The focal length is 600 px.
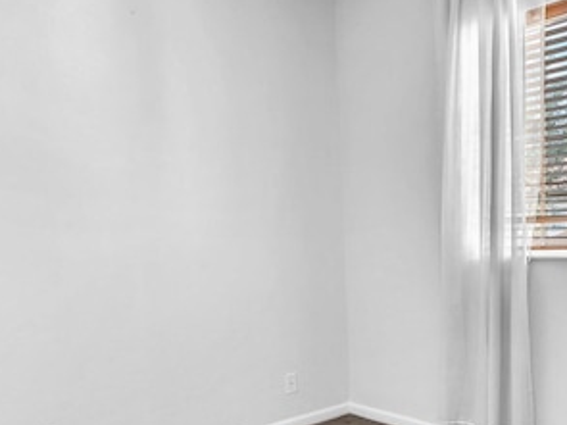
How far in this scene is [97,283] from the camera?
2952mm

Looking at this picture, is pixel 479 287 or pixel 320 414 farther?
pixel 320 414

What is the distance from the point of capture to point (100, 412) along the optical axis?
2957 millimetres

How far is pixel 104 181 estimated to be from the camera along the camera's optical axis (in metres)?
2.99

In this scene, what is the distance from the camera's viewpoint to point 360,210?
3637 millimetres

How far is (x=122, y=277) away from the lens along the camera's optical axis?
3023 millimetres

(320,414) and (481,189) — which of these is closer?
(481,189)

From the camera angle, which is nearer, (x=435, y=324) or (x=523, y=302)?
(x=523, y=302)

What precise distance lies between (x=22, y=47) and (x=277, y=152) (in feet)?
4.36

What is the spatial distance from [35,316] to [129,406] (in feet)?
2.01

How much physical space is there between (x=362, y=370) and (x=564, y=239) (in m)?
1.62

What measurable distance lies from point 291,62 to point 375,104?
0.55 metres

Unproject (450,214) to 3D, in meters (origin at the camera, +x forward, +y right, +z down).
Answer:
(2.86, 0.83, 0.01)

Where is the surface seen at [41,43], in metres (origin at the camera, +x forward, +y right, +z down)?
(2.82, -1.01, -0.73)

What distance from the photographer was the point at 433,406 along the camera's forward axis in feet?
10.5

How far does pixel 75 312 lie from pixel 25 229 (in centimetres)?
42

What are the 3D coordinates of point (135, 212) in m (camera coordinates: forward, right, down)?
(3.07, -0.67, -0.01)

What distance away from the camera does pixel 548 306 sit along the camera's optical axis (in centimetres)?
254

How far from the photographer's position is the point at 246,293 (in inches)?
133

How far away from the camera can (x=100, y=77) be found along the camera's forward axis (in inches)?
117

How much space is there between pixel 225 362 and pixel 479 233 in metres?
1.49
